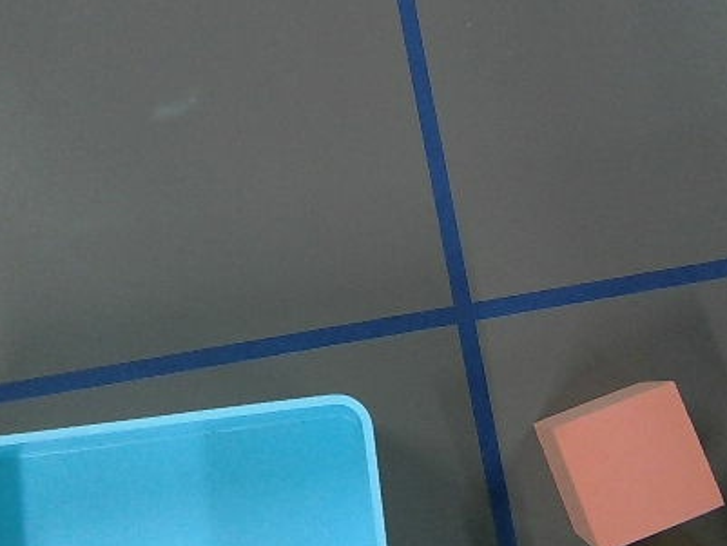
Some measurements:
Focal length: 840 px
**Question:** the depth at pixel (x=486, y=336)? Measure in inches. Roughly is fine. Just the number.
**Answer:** 18

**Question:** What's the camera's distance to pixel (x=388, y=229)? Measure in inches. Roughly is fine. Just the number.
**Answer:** 18

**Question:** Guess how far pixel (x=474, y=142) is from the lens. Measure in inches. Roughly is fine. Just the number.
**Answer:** 18

